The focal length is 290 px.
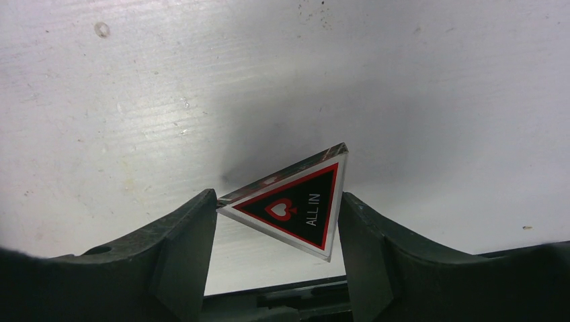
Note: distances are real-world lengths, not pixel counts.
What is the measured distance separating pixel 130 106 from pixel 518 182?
0.216 m

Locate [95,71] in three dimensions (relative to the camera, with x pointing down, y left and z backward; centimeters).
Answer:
(-4.1, 8.5, -13.1)

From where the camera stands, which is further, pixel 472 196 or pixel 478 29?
pixel 472 196

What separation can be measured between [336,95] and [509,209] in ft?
0.442

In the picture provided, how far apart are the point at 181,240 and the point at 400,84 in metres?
0.117

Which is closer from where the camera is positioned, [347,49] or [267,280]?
[347,49]

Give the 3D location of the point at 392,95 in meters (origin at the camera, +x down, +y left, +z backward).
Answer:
(-0.031, -0.053, -0.141)

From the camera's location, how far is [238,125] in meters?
0.146

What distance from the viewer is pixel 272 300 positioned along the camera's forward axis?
224 millimetres

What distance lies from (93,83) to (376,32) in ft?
0.428

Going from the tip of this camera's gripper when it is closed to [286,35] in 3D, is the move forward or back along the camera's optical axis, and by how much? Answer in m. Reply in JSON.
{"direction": "back", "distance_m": 0.023}

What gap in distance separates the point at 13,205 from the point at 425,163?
0.234 metres

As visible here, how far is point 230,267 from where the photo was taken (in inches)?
7.66

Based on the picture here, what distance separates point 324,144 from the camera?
0.497ft

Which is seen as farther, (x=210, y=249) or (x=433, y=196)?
(x=433, y=196)

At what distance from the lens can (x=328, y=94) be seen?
13.9 centimetres

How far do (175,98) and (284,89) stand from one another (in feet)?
0.171

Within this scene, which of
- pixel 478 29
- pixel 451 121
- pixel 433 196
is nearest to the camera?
pixel 478 29

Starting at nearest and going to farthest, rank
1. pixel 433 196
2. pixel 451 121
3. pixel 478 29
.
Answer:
pixel 478 29 → pixel 451 121 → pixel 433 196

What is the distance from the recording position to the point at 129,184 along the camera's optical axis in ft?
0.526

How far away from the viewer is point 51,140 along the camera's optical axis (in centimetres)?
14.6

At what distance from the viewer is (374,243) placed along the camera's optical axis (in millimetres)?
89

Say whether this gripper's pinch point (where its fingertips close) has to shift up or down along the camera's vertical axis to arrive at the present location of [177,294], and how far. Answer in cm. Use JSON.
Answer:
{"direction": "down", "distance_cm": 2.4}

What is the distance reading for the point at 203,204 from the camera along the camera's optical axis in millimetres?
120

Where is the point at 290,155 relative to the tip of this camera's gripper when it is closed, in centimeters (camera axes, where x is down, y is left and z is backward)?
(-2.1, -0.7, -0.4)

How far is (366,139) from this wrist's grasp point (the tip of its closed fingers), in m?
0.055

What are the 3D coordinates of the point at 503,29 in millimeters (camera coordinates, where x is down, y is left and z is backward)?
(-58, -98, -128)
